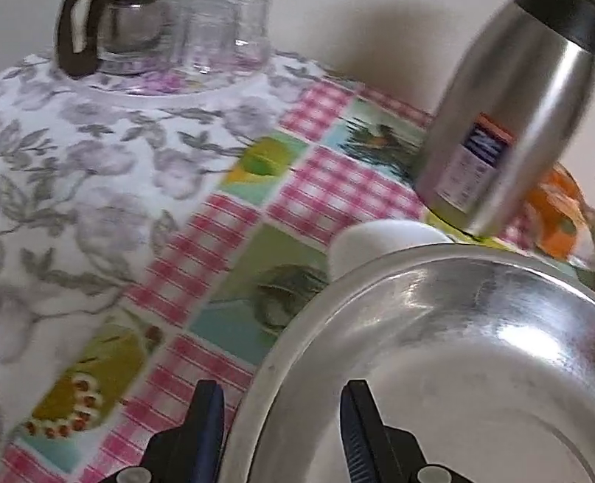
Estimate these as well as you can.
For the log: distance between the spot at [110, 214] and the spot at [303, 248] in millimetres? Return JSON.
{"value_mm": 155}
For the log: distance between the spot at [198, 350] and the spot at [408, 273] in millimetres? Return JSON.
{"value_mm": 176}
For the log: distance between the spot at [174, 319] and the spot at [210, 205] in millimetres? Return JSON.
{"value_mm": 110}
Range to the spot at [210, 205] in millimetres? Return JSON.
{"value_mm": 366}
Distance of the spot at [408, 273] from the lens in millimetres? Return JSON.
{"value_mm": 154}
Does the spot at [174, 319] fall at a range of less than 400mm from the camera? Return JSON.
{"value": true}
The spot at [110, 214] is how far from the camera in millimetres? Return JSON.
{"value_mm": 334}
